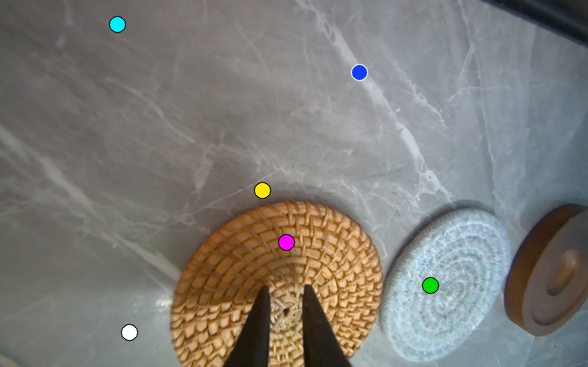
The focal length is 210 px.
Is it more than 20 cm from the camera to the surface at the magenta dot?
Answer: nope
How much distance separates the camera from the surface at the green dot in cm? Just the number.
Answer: 13.2
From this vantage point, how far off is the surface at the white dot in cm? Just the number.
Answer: 9.1
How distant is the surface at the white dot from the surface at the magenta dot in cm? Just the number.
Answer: 7.8
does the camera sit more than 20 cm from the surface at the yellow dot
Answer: nope
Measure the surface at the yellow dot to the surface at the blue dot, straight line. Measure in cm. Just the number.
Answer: 6.8
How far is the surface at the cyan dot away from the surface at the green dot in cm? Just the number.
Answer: 19.7
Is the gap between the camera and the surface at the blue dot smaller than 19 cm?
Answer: yep
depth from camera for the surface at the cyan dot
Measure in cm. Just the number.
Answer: 6.9
